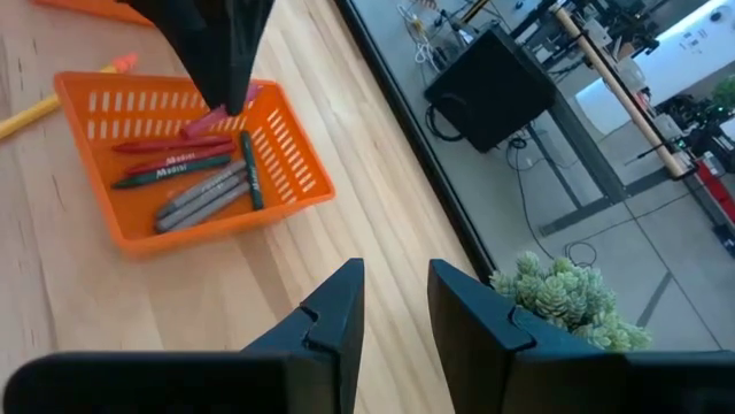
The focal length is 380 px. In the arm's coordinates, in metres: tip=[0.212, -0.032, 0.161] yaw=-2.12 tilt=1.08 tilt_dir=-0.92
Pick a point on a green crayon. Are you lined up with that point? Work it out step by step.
Green crayon: at (139, 179)
Going straight down, the gripper lands at: (218, 380)
Gap right in the picture ≈ -0.084 m
Gap up in the picture ≈ 0.118 m
Picture right, in the arm's axes = (cos(yaw), sin(yaw)) = (cos(-2.12), sin(-2.12)) = (-0.522, -0.853)
Picture up, in the arm's axes = (-sin(yaw), cos(yaw)) = (0.853, -0.522)
Move = gap right × picture right + gap up × picture up = -0.084 × (-0.522, -0.853) + 0.118 × (0.853, -0.522) = (0.145, 0.010) m
New position = tip + move = (0.212, -0.032) + (0.145, 0.010) = (0.357, -0.022) m
Distance to move = √(0.145² + 0.010²) = 0.145 m
Lined up (within 0.02 m)? 0.145 ≥ 0.02, so no
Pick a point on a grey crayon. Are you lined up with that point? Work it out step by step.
Grey crayon: at (236, 167)
Going straight down, the gripper lands at: (218, 380)
Gap right in the picture ≈ -0.024 m, after correcting for the viewing angle (in raw pixels, the point is right of the landing spot)
Gap up in the picture ≈ 0.159 m
Picture right, in the arm's axes = (cos(yaw), sin(yaw)) = (cos(-2.12), sin(-2.12)) = (-0.522, -0.853)
Picture up, in the arm's axes = (-sin(yaw), cos(yaw)) = (0.853, -0.522)
Move = gap right × picture right + gap up × picture up = -0.024 × (-0.522, -0.853) + 0.159 × (0.853, -0.522) = (0.148, -0.063) m
New position = tip + move = (0.212, -0.032) + (0.148, -0.063) = (0.360, -0.095) m
Distance to move = √(0.148² + (-0.063)²) = 0.161 m
Lined up (within 0.02 m)? 0.161 ≥ 0.02, so no
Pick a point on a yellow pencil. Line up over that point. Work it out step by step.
Yellow pencil: at (121, 64)
Going straight down, the gripper lands at: (218, 380)
Gap right in the picture ≈ -0.127 m
Gap up in the picture ≈ 0.211 m
Picture right, in the arm's axes = (cos(yaw), sin(yaw)) = (cos(-2.12), sin(-2.12)) = (-0.522, -0.853)
Picture up, in the arm's axes = (-sin(yaw), cos(yaw)) = (0.853, -0.522)
Move = gap right × picture right + gap up × picture up = -0.127 × (-0.522, -0.853) + 0.211 × (0.853, -0.522) = (0.246, -0.002) m
New position = tip + move = (0.212, -0.032) + (0.246, -0.002) = (0.458, -0.034) m
Distance to move = √(0.246² + (-0.002)²) = 0.246 m
Lined up to begin with (within 0.02 m)? 0.246 ≥ 0.02, so no
